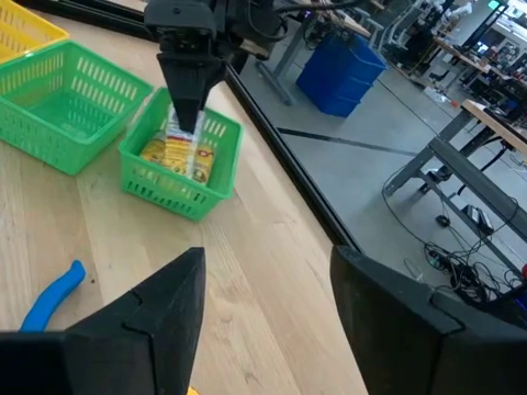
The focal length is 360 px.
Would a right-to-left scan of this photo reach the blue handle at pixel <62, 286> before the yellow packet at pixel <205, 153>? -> no
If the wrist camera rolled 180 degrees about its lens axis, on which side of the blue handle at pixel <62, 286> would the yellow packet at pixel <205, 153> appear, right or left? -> left
